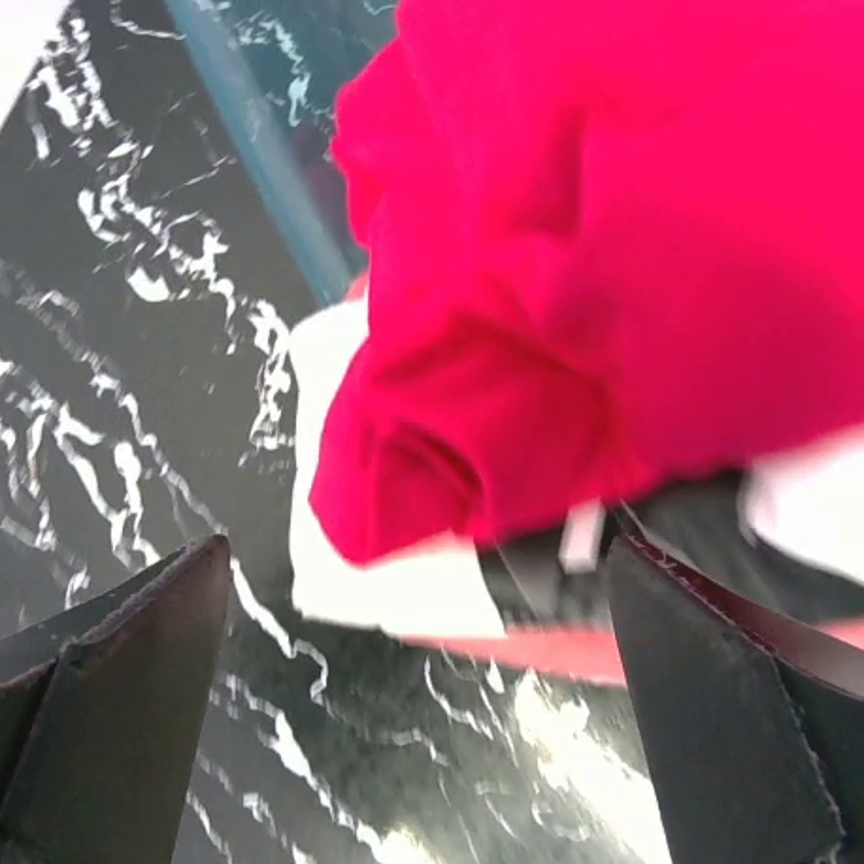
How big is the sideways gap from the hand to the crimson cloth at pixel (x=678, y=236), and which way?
right: 51 mm
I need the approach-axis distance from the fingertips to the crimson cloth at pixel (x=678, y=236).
~42 mm
